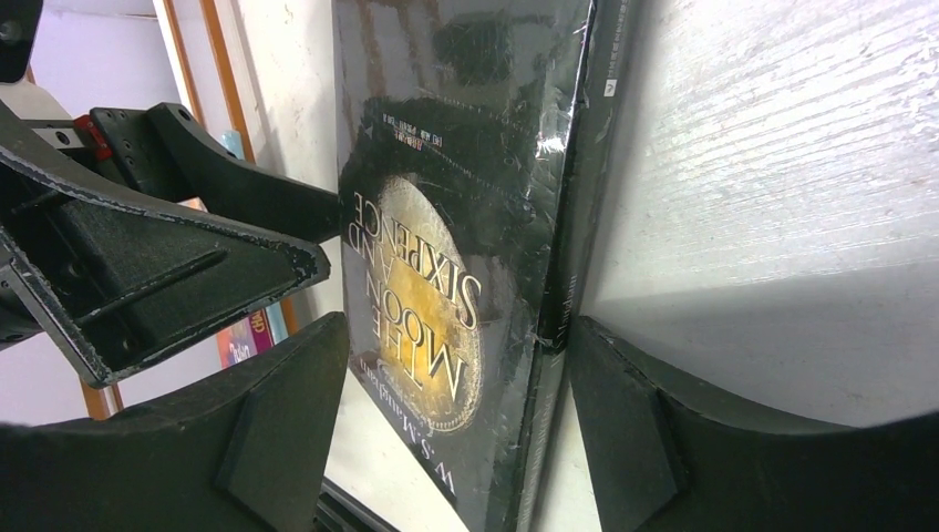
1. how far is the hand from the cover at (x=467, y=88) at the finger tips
0.072 metres
